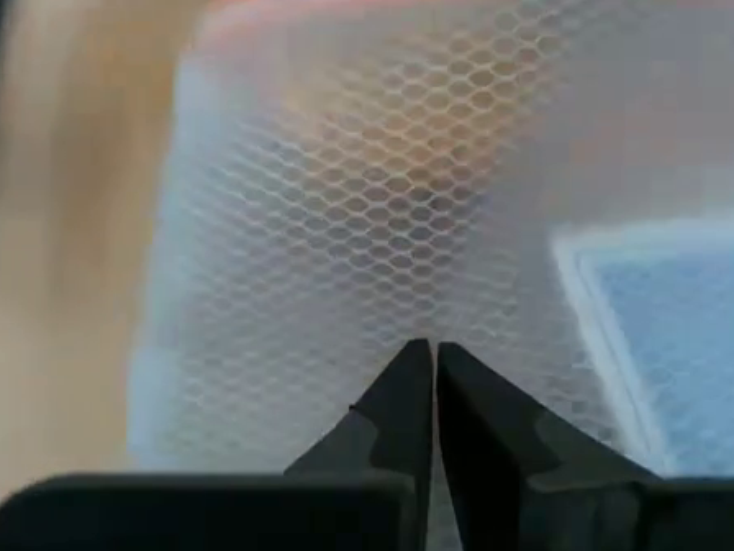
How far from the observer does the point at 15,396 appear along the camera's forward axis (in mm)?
115

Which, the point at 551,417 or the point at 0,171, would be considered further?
the point at 0,171

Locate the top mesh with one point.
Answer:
[436,310]

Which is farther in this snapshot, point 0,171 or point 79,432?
point 0,171

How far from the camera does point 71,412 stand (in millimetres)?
113

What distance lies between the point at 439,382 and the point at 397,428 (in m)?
0.023

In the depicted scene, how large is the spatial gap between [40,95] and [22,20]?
3.8 cm

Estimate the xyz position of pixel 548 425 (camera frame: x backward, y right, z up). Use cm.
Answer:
(-6.9, 2.4, -2.0)

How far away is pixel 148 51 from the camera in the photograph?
170 millimetres

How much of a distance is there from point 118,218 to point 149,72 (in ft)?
0.180

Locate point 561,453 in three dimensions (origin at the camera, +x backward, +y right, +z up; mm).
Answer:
(-61, 23, -21)

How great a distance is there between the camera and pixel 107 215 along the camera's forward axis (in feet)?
0.455

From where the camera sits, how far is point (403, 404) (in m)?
0.074

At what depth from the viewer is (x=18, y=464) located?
0.108 metres

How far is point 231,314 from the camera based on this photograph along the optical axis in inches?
4.69

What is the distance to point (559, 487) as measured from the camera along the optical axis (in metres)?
0.053

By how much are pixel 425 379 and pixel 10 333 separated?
0.322ft

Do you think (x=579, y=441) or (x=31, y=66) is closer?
(x=579, y=441)
